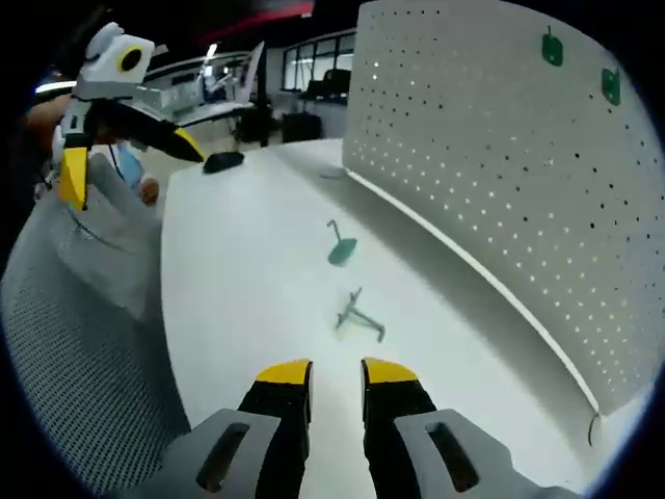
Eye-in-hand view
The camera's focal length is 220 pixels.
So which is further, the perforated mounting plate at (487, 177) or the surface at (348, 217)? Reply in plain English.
Of the perforated mounting plate at (487, 177) and the surface at (348, 217), the camera is farther from the surface at (348, 217).

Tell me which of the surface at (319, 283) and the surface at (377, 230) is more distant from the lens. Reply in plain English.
Comparing the surface at (377, 230) and the surface at (319, 283), the more distant object is the surface at (377, 230).

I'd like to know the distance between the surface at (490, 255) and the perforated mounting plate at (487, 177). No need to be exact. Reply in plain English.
Straight-line distance, the surface at (490, 255) to the perforated mounting plate at (487, 177): 0.10 m.

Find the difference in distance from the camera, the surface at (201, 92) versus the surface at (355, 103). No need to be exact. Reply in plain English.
The depth gap between the surface at (355, 103) and the farther surface at (201, 92) is 2.71 m.

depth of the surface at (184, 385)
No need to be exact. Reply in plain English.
In camera coordinates, the surface at (184, 385) has a depth of 0.13 m.

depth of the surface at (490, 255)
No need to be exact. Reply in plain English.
In this image, the depth of the surface at (490, 255) is roughly 0.24 m.

